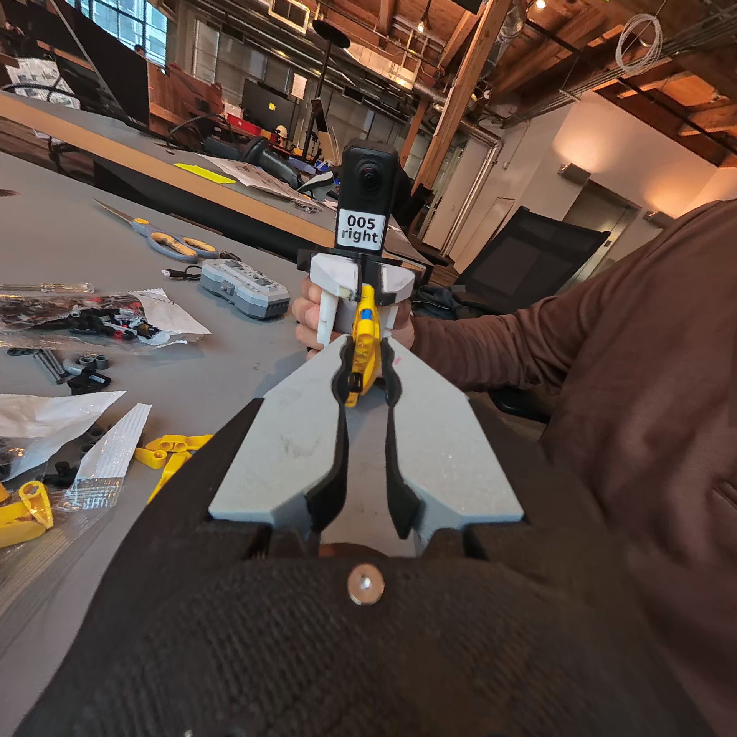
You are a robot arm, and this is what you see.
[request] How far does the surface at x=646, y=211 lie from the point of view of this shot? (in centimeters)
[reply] Around 462 cm.
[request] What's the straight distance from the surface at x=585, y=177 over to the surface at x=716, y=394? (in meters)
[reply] It comes to 6.25 m.
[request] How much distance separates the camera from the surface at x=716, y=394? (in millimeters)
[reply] About 213 mm.
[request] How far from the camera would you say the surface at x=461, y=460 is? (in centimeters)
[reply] Depth: 8 cm.
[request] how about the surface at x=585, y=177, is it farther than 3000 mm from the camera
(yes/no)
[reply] Yes
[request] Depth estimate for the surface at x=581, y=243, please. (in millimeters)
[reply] Estimated at 1004 mm.
